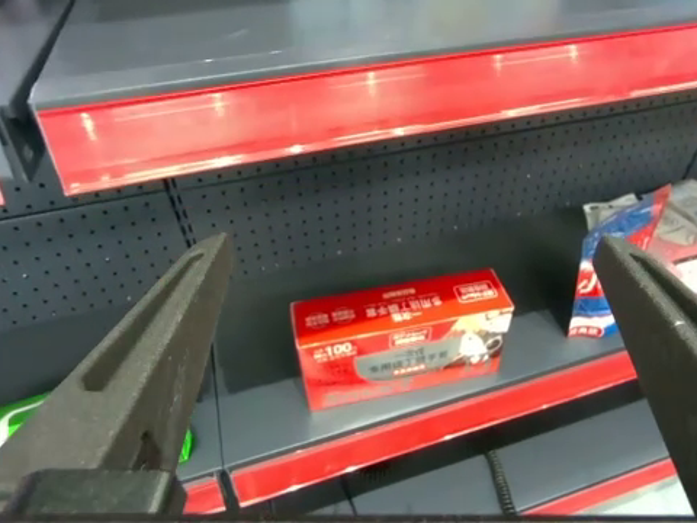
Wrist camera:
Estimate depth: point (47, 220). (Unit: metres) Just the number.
0.626
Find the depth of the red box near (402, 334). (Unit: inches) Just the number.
19.8
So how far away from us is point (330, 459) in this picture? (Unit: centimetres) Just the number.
55.3
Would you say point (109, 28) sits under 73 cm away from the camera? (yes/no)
yes
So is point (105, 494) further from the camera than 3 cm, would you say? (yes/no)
yes
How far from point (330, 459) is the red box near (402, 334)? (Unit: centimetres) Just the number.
18.1
